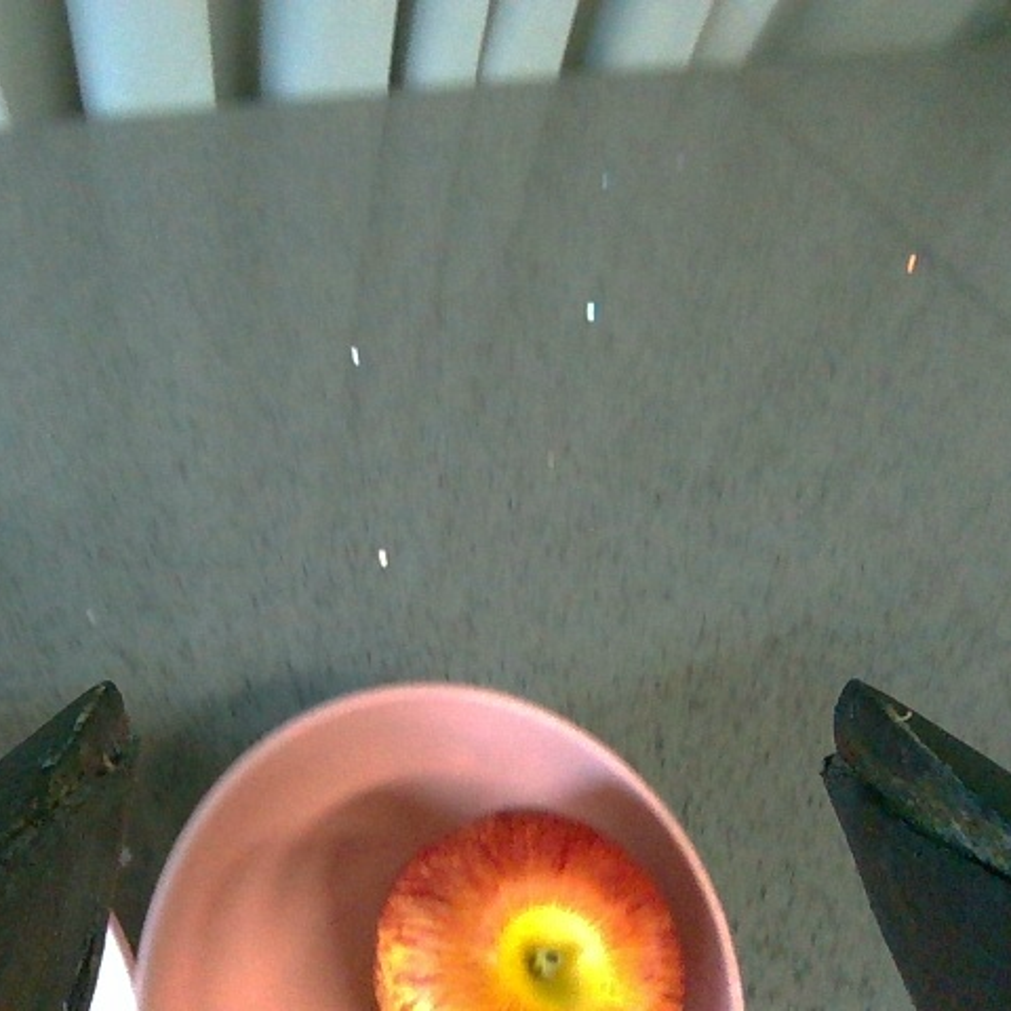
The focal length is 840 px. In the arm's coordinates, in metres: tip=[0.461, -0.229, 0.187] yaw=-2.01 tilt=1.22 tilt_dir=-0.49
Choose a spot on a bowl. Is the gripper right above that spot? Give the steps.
Bowl: at (287, 862)
Going straight down, the gripper lands at: (331, 972)
Gap right in the picture ~ -0.015 m
Gap up in the picture ~ 0.022 m
Picture right, in the arm's axes = (cos(yaw), sin(yaw)) = (cos(-2.01), sin(-2.01)) = (-0.425, -0.905)
Picture up, in the arm's axes = (-sin(yaw), cos(yaw)) = (0.905, -0.425)
Move = gap right * picture right + gap up * picture up = -0.015 * (-0.425, -0.905) + 0.022 * (0.905, -0.425) = (0.026, 0.004) m
New position = tip + move = (0.461, -0.229) + (0.026, 0.004) = (0.487, -0.225) m
Distance to move = sqrt(0.026**2 + 0.004**2) = 0.026 m
Lined up (within 0.02 m)? 0.026 >= 0.02, so no
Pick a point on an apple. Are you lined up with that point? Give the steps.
Apple: at (525, 910)
Going straight down, the gripper lands at: (331, 972)
Gap right in the picture ~ 0.036 m
Gap up in the picture ~ 0.001 m
Picture right, in the arm's axes = (cos(yaw), sin(yaw)) = (cos(-2.01), sin(-2.01)) = (-0.425, -0.905)
Picture up, in the arm's axes = (-sin(yaw), cos(yaw)) = (0.905, -0.425)
Move = gap right * picture right + gap up * picture up = 0.036 * (-0.425, -0.905) + 0.001 * (0.905, -0.425) = (-0.014, -0.033) m
New position = tip + move = (0.461, -0.229) + (-0.014, -0.033) = (0.447, -0.262) m
Distance to move = sqrt((-0.014)**2 + (-0.033)**2) = 0.036 m
Lined up (within 0.02 m)? 0.036 >= 0.02, so no
